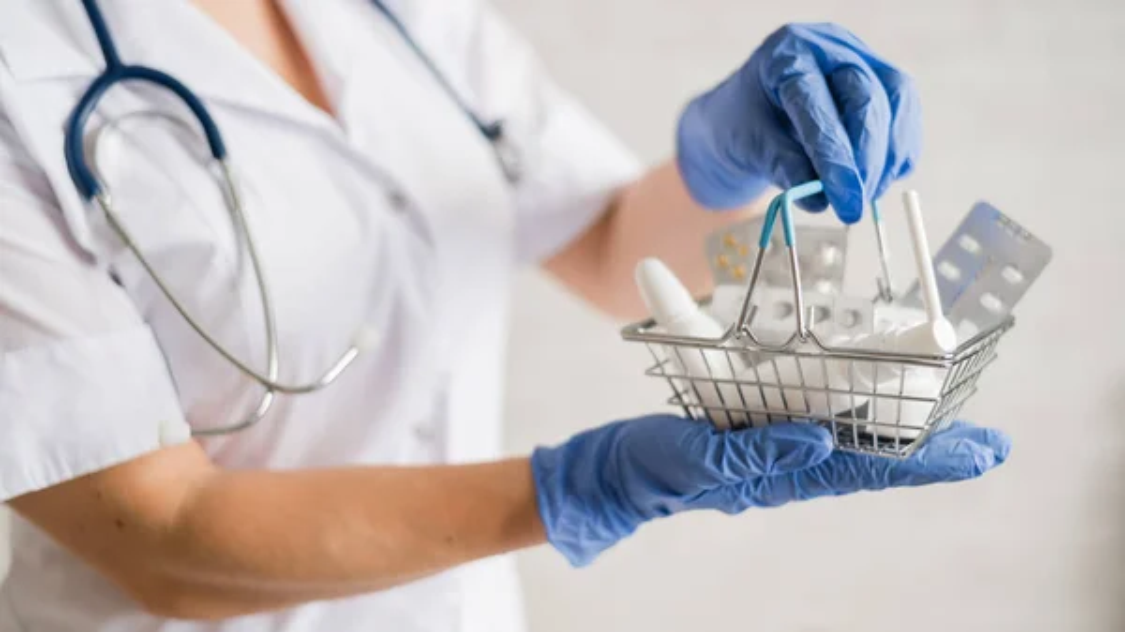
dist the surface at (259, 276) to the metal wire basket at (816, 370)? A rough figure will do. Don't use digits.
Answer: Eleven inches.
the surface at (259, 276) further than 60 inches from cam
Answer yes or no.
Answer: No.
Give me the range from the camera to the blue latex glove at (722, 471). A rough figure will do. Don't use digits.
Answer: Twenty-six inches.
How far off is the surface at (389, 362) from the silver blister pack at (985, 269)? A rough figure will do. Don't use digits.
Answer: Twelve inches.
